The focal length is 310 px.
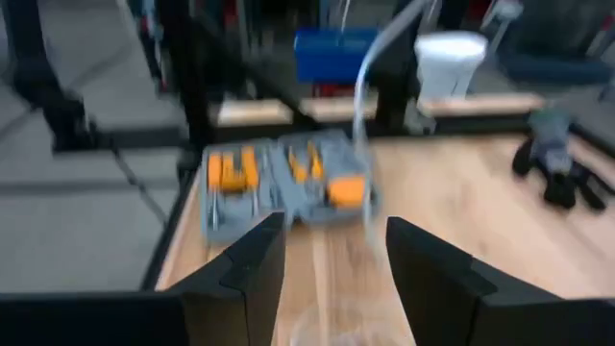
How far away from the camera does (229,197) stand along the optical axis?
0.447 m

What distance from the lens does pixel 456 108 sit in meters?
0.691

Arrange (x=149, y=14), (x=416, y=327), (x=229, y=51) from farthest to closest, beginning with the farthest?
(x=149, y=14), (x=229, y=51), (x=416, y=327)

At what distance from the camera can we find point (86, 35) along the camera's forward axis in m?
4.005

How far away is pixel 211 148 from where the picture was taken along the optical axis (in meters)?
0.566

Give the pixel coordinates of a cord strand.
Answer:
(359, 108)

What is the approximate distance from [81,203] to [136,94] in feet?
4.363

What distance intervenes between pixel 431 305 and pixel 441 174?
481 mm

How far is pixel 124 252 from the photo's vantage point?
1.310 metres

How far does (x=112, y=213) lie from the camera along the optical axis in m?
1.488

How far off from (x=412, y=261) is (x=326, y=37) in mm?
2128

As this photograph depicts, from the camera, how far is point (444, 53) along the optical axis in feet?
5.040

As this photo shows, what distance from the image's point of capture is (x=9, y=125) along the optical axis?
7.170ft

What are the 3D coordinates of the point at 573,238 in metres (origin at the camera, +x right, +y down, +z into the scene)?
(0.346, 0.084, 0.402)

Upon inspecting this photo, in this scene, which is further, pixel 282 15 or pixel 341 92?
pixel 282 15

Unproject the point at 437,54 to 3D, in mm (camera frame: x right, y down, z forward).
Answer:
(637, -595, 1528)

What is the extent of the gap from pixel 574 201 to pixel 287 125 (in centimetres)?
47.4
